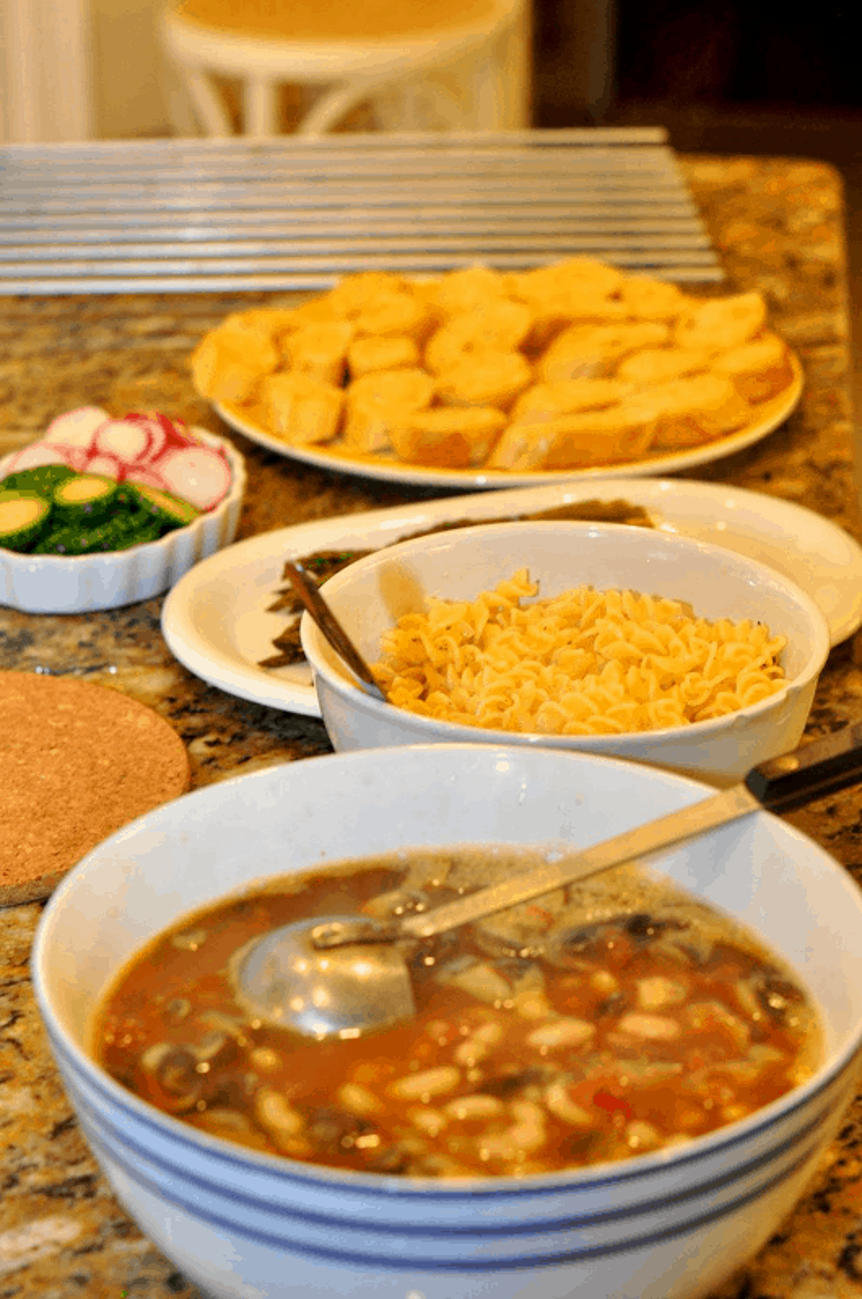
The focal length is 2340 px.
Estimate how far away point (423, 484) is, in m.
1.194
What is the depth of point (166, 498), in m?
1.120
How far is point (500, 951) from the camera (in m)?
0.759
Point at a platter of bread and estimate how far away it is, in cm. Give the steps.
Location: (503, 375)
Edges: (195, 375), (801, 375)
Span in pixels = 801 - 195 = 606 px
Physical span ~ 33.0 cm
Depth = focal length * physical span / span in pixels = 2340 * 33.0 / 606 = 127.4 cm
